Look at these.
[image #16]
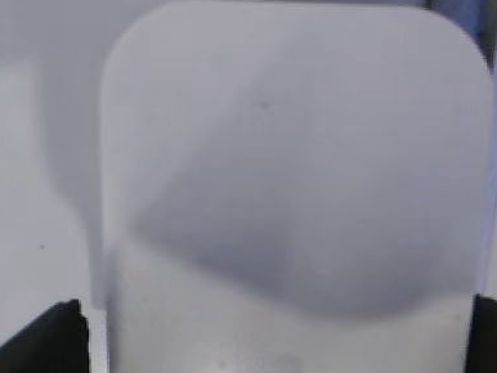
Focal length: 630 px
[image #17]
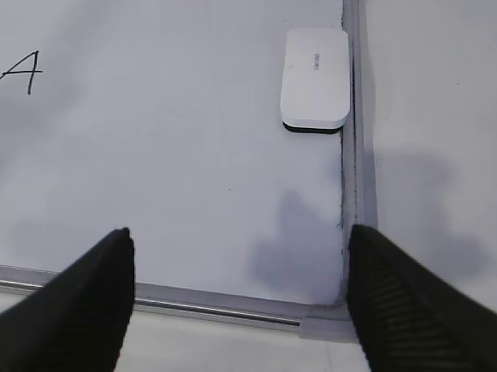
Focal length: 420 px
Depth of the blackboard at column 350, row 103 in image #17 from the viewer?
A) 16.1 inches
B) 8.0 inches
A
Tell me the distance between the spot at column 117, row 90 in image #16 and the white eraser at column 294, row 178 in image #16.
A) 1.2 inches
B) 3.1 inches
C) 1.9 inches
A
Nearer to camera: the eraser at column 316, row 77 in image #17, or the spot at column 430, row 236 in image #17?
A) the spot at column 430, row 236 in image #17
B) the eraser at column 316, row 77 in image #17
A
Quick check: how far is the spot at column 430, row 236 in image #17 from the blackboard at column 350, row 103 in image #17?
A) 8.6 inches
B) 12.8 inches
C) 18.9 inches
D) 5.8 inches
D
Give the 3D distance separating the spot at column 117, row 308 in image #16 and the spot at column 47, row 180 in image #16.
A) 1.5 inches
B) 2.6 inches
A
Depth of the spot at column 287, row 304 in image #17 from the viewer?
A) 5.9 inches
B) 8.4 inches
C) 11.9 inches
C
